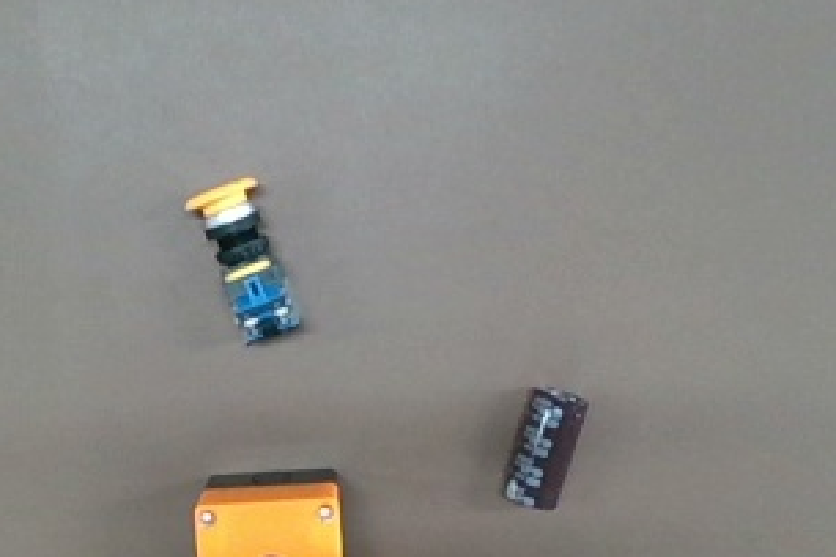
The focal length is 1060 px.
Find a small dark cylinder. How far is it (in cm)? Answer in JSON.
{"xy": [544, 448], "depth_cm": 55.7}
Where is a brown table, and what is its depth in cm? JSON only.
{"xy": [782, 56], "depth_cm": 54.6}
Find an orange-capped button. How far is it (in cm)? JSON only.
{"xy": [245, 267], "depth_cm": 52.9}
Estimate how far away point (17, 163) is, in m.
0.549
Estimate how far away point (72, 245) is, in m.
0.557
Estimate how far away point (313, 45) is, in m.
0.541
